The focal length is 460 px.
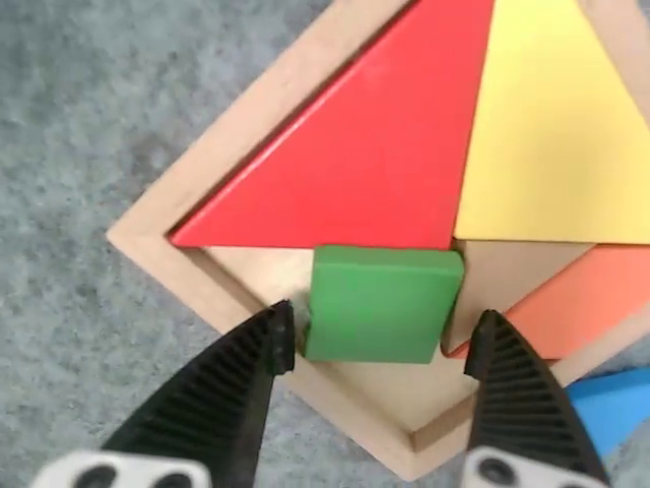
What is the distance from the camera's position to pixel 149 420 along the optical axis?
83mm

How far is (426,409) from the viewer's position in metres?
0.15

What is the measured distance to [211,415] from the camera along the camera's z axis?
0.291ft

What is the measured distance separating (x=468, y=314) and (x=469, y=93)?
0.190ft

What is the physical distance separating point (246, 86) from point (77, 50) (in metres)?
0.04

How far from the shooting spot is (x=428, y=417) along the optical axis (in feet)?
0.48

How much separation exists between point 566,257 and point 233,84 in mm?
94

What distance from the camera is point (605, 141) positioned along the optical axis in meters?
0.11

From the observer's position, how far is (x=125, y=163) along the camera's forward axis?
0.373 ft

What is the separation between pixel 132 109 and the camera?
10.9 centimetres

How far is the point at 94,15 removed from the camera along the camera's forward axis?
0.10m

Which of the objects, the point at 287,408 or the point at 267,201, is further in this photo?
the point at 287,408

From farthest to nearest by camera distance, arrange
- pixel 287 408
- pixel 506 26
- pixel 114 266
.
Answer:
1. pixel 287 408
2. pixel 114 266
3. pixel 506 26

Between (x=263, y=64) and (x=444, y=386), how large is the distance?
0.11 meters

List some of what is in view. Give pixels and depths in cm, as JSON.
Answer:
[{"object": "green square", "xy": [384, 302], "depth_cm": 11.7}, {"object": "square wooden tray", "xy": [193, 281], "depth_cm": 11.9}, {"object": "yellow triangle", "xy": [548, 141], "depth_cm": 10.8}, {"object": "red triangle", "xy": [376, 153], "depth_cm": 10.7}]

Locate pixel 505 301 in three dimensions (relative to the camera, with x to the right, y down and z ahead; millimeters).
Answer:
(46, 15, 124)

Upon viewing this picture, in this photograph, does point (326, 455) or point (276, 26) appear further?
point (326, 455)

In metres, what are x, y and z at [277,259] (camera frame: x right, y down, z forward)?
(-0.015, 0.004, 0.124)
